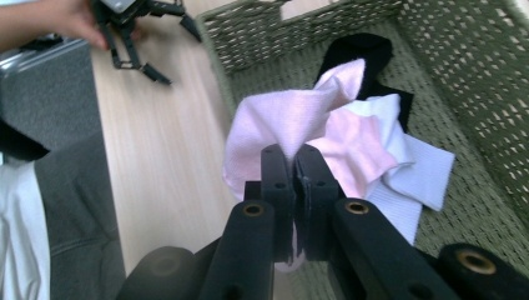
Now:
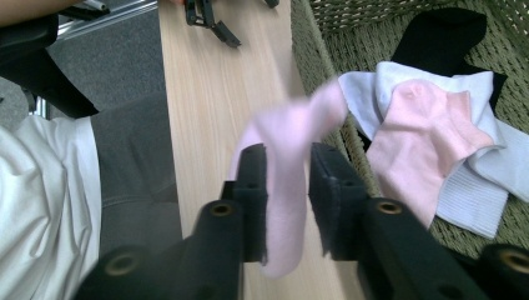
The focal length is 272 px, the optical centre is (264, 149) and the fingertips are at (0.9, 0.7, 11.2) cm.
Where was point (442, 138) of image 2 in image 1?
[354, 162]
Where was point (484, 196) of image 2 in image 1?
[402, 210]
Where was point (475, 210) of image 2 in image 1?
[395, 223]
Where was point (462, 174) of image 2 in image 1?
[381, 191]
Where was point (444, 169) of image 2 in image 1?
[361, 190]
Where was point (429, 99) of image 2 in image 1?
[343, 125]
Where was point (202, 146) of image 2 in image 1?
[142, 188]
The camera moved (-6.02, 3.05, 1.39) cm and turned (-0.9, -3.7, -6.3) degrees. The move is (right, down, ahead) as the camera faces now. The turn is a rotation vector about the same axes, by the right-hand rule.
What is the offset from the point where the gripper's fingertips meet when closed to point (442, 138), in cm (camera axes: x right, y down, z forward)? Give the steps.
Match in image 1: (354, 162)
Lens distortion: small
Without the rotation = (354, 162) rotated by (0.9, 3.7, 6.3) degrees = (372, 169)
Shift in x = 372 - 442 = -70 px
Pixels from centre = 372 - 264 = 108 px
Depth = (focal length * move right - pixels from centre * move ahead) / shift = (272 * (-6.02) - 108 * 1.39) / (-70) = (-1637.44 - 150.12) / (-70) = -1787.56 / (-70) = 25.5 cm
Right of the camera: about 16.8 cm
Down from the camera: about -1.1 cm
Offset = (right, down, depth) - fingertips = (16.8, -1.1, 25.5) - (0.9, 0.7, 11.2) = (15.9, -1.8, 14.3) cm
Is that point where the fingertips would close? no
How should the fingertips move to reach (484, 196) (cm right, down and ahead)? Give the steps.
Match in image 1: (402, 210)
Lens distortion: small
Without the rotation = (402, 210) rotated by (0.9, 3.7, 6.3) degrees = (417, 224)
Shift in x = 417 - 484 = -67 px
Pixels from centre = 417 - 264 = 153 px
Depth = (focal length * move right - pixels from centre * move ahead) / shift = (272 * (-6.02) - 153 * 1.39) / (-67) = (-1637.44 - 212.67) / (-67) = -1850.11 / (-67) = 27.6 cm
Right of the camera: about 22.6 cm
Down from the camera: about 4.8 cm
Offset = (right, down, depth) - fingertips = (22.6, 4.8, 27.6) - (0.9, 0.7, 11.2) = (21.7, 4.1, 16.4) cm
Is that point where the fingertips would close? no
